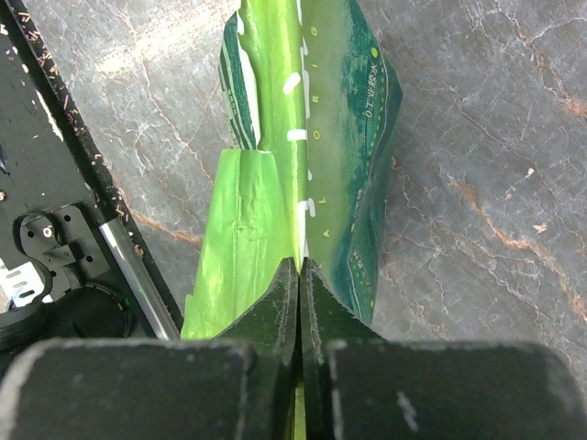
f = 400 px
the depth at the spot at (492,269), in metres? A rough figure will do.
Depth: 0.33 m.
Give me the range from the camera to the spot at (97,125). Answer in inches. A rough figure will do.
13 in or so.
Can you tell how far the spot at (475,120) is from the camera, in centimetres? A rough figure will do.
The camera is 30 cm from the spot at (475,120).
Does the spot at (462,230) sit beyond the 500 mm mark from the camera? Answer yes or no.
no
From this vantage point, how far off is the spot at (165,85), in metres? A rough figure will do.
Estimated at 0.32 m.
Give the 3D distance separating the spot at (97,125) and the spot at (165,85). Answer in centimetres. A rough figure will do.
Roughly 7 cm.
